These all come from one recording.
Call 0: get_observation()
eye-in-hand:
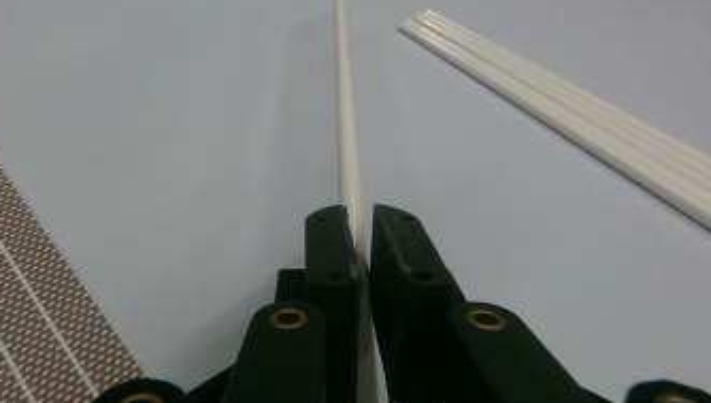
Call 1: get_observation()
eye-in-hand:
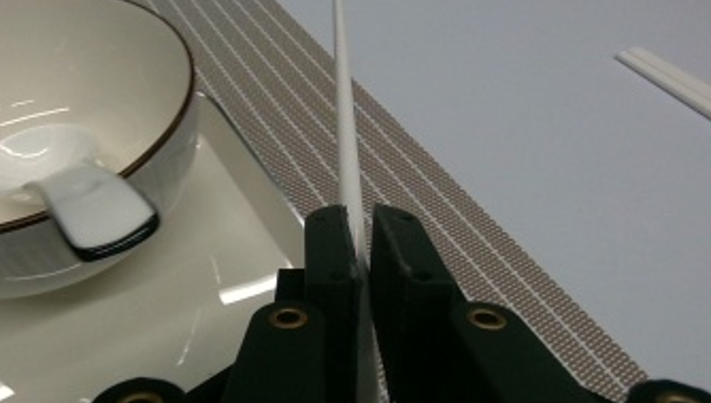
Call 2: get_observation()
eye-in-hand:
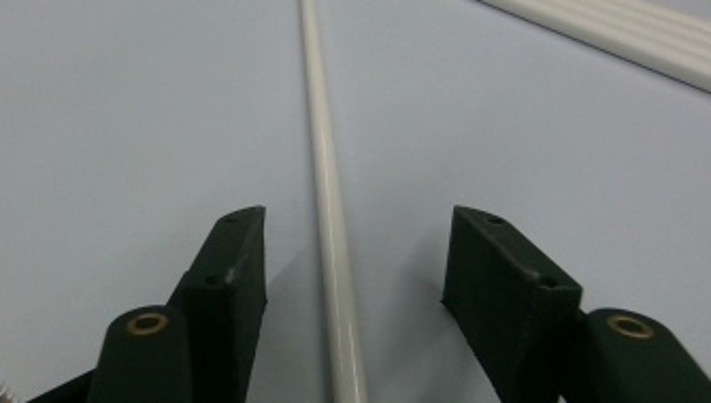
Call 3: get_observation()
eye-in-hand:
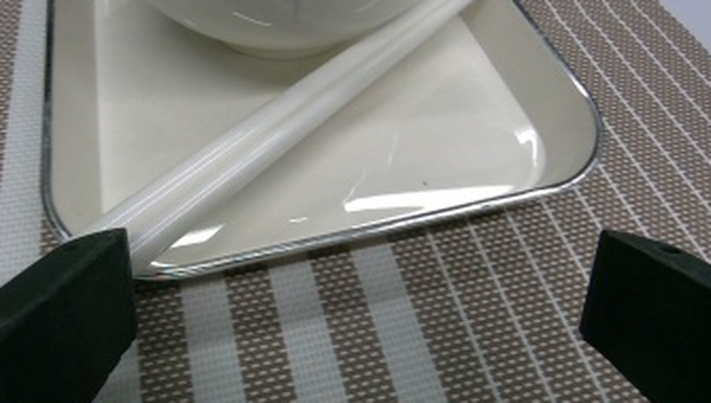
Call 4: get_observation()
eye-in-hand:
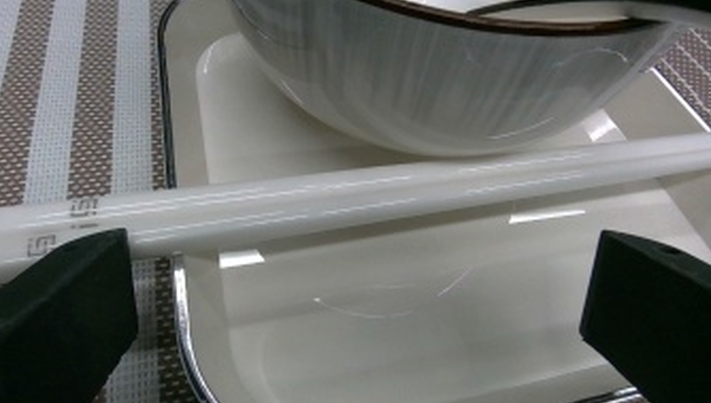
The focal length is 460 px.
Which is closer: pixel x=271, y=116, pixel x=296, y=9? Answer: pixel x=296, y=9
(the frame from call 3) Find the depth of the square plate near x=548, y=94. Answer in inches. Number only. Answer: 6.0
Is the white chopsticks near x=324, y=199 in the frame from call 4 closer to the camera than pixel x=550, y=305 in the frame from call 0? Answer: yes
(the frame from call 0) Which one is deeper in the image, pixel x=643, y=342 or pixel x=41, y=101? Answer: pixel x=41, y=101
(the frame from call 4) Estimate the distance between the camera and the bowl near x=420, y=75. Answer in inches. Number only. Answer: 3.3
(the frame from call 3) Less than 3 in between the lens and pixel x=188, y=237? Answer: no
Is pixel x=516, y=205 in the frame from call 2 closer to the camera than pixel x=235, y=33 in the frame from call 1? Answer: yes
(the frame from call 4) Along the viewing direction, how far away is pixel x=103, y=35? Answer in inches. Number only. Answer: 6.2
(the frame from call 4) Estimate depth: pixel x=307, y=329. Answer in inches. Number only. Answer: 4.3
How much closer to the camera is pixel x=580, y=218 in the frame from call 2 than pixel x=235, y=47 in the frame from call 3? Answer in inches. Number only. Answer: 1.0
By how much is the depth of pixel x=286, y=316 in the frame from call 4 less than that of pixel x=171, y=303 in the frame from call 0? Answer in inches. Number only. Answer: 0.9
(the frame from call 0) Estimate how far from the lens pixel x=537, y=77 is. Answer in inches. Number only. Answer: 8.5
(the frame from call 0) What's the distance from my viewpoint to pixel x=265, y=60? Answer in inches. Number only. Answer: 8.1
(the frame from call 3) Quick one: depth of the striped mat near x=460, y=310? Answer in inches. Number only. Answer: 4.8
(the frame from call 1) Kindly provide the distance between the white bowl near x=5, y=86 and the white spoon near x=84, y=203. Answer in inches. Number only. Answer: 4.5
